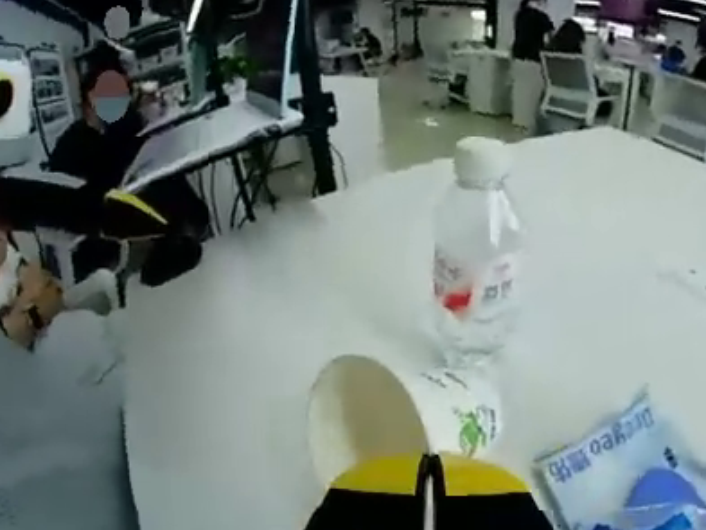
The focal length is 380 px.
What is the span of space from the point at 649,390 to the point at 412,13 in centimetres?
600.3

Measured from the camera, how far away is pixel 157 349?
36.6cm

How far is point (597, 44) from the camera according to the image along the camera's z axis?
2.589 m

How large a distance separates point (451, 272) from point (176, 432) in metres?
0.260

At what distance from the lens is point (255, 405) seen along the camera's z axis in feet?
0.951

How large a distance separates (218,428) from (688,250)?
22.65 inches

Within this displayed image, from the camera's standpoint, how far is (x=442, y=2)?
456.8 cm

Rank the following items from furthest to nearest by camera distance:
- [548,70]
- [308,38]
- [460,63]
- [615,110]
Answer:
[460,63]
[615,110]
[548,70]
[308,38]

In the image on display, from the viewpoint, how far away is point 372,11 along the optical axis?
4.810m

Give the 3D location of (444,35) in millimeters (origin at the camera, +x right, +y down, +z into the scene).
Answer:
(1196, -3479, 4789)

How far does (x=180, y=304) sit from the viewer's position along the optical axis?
0.425 m

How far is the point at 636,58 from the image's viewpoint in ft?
7.334

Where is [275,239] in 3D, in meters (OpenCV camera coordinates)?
(-0.107, -0.035, 0.513)

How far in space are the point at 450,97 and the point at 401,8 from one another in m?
1.854

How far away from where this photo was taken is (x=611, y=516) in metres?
0.134

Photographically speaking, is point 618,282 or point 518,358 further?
point 618,282

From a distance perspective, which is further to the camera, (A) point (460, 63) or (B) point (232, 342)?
(A) point (460, 63)

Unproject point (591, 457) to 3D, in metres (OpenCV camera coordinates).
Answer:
(0.148, 0.125, 0.183)

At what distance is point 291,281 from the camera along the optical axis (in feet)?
1.392

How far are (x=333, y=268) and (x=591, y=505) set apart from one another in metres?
0.347

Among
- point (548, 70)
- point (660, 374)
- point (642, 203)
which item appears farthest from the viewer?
point (548, 70)

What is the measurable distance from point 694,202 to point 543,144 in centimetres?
35.6
